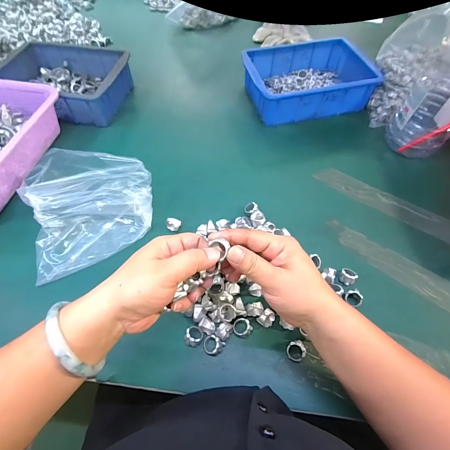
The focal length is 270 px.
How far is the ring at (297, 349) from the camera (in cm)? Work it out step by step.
Opposite edges: (296, 339), (296, 362)
True size: about 2.7 cm
Size in the image = 362 - 339 = 23 px
Distance from the camera = focal length * true size / size in the image = 270 * 2.7 / 23 = 31.7 cm
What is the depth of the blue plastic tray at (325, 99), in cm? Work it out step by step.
Opposite edges: (245, 90), (380, 72)
True size: about 29.1 cm
Size in the image = sqrt((380 - 245)^2 + (90 - 72)^2) = 136 px
Distance from the camera = focal length * true size / size in the image = 270 * 29.1 / 136 = 57.8 cm
